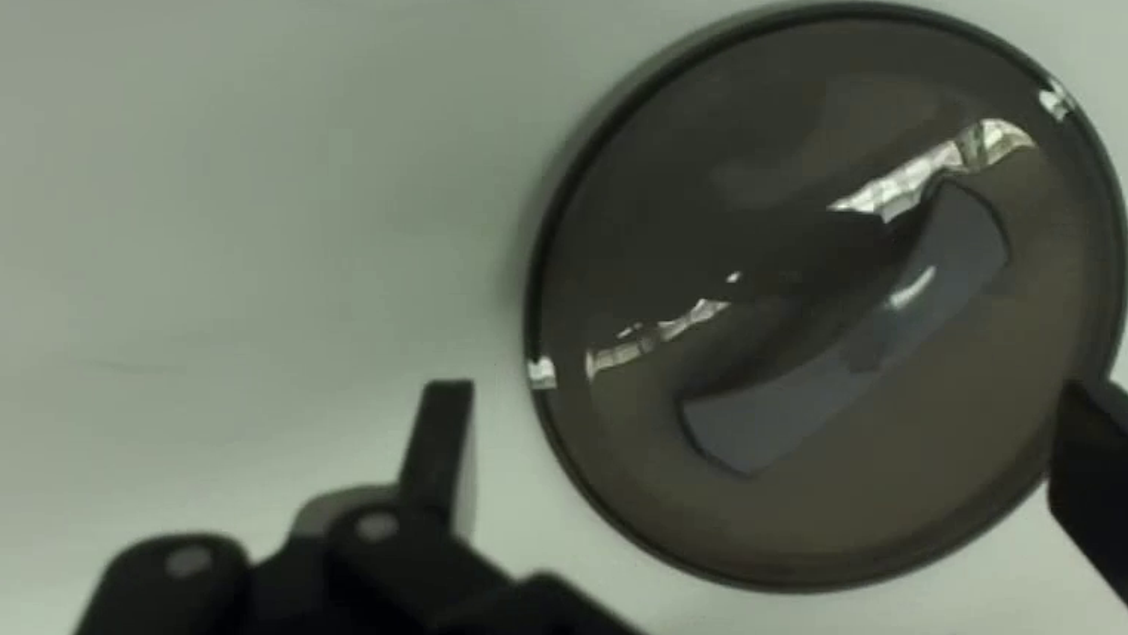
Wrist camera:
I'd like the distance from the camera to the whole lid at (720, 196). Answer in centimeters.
Approximately 19.8 cm
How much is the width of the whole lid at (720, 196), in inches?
Approximately 4.6 in
